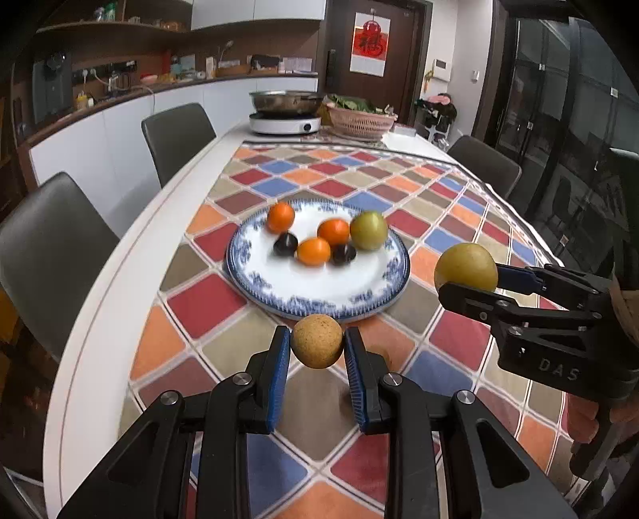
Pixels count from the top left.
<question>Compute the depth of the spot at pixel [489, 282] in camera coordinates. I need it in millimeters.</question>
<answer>140 mm.</answer>
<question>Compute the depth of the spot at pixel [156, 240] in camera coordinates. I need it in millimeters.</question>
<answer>302 mm.</answer>
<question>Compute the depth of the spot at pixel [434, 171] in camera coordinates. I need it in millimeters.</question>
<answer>602 mm.</answer>
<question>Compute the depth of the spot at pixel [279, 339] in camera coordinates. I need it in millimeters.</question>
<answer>107 mm.</answer>
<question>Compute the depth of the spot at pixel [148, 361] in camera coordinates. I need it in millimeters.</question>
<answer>180 mm.</answer>
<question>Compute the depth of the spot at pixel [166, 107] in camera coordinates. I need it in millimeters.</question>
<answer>940 mm.</answer>
